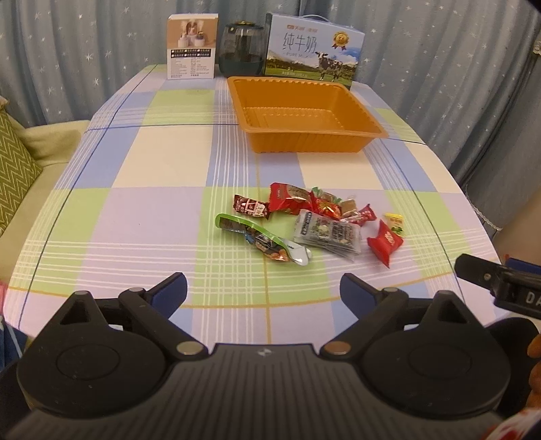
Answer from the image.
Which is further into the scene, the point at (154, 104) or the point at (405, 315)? point at (154, 104)
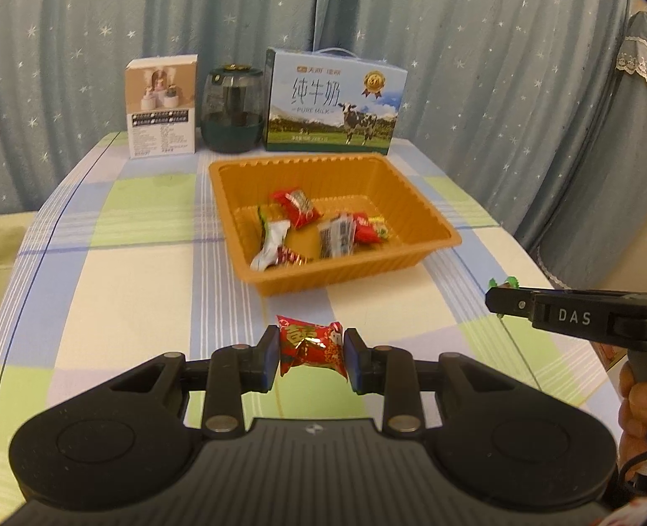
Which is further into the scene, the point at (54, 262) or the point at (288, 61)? point at (288, 61)
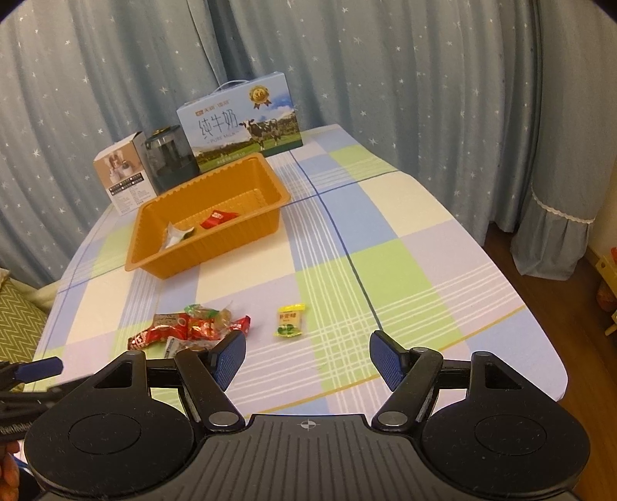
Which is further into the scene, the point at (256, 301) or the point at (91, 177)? point at (91, 177)
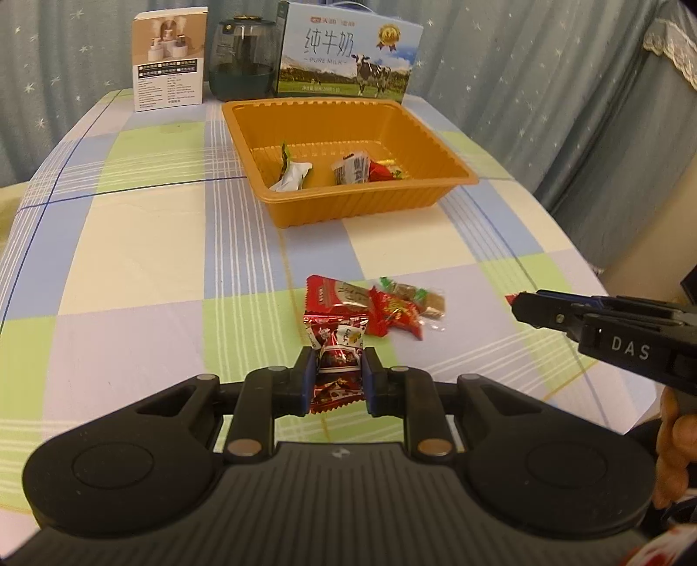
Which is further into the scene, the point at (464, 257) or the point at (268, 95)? point at (268, 95)
